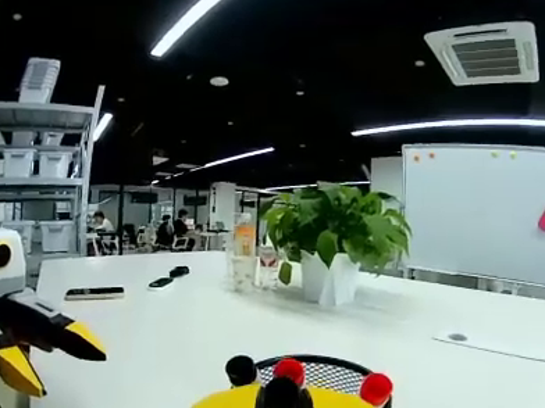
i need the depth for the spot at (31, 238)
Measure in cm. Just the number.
170.8

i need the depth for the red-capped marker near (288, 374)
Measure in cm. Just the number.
11.0

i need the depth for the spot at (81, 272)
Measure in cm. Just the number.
92.9

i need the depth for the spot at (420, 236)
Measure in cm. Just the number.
125.4

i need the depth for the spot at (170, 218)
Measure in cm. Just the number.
565.3

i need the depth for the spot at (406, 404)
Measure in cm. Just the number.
23.8

